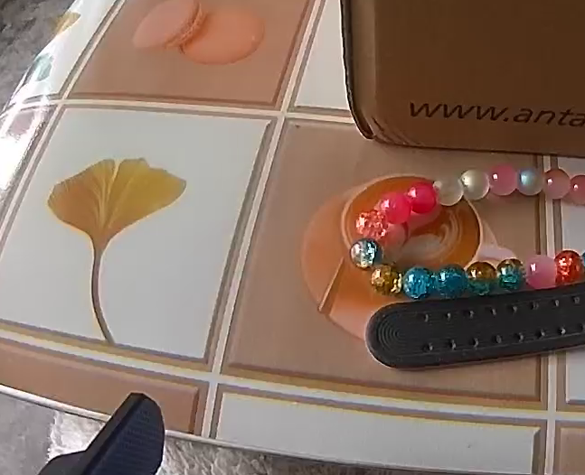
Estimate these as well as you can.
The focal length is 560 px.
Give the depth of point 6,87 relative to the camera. 101.0 cm
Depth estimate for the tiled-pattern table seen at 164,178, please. 19.6 cm
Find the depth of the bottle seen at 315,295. No bottle visible
